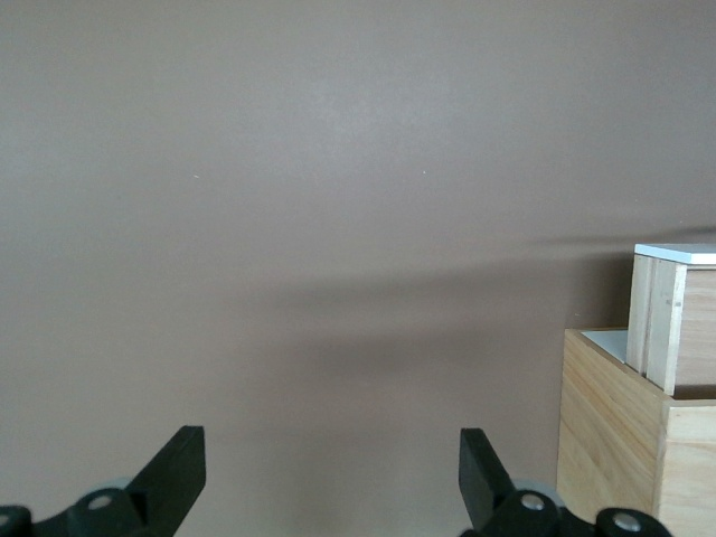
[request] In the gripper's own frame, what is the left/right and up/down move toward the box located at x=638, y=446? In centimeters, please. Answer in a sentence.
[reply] The horizontal and vertical correction to target the box located at x=638, y=446 is 27.1 centimeters to the right and 12.3 centimeters down.
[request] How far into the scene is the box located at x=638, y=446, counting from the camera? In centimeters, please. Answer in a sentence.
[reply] Measured from the camera, the box located at x=638, y=446 is 40.6 centimeters away.
